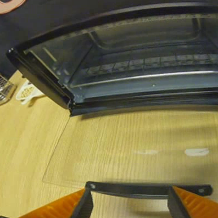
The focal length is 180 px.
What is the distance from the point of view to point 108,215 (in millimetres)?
205

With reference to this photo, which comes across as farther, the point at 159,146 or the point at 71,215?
the point at 159,146

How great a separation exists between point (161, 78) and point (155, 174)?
0.176 m

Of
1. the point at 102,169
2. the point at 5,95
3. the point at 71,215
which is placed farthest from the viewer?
the point at 5,95

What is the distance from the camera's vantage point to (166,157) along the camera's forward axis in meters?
0.228

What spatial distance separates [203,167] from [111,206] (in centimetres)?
13.9

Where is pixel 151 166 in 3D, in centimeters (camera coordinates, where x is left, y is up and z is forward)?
(-5.8, -9.0, 22.8)

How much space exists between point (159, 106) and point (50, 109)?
253 mm

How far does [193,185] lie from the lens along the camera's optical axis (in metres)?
0.170

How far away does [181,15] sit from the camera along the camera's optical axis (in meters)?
0.150

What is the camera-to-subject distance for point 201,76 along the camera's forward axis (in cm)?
25.2

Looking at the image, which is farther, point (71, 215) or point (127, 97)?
point (127, 97)

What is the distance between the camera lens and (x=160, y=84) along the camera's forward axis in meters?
0.280

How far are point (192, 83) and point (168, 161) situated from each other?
140 mm

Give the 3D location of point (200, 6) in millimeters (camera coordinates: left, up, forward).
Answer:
(-85, 122, 135)

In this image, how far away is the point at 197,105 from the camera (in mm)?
264

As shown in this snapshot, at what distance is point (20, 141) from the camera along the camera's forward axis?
15.37 inches
